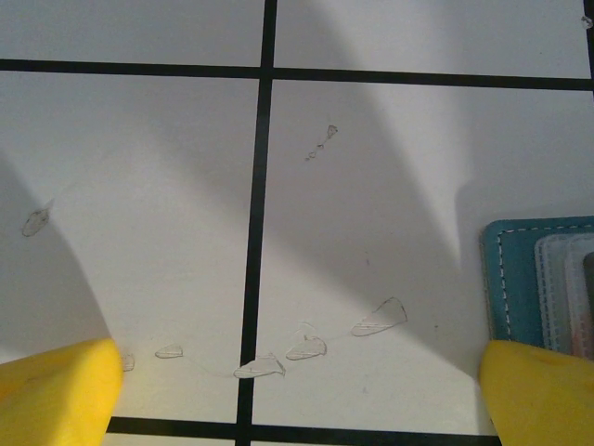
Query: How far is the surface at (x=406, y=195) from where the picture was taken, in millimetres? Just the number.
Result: 103
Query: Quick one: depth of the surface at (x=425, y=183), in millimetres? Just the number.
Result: 104
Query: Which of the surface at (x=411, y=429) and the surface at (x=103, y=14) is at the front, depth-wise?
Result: surface at (x=411, y=429)
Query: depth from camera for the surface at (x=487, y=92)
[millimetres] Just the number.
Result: 109
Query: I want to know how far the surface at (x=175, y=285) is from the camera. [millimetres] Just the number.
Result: 99
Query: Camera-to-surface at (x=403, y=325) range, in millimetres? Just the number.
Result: 97
